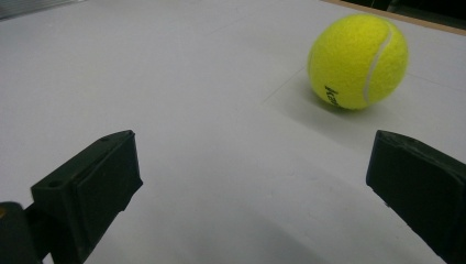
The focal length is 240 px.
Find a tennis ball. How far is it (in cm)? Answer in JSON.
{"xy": [358, 53], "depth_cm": 14.7}
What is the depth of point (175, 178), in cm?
14.0
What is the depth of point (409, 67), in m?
0.243
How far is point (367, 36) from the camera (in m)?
0.146
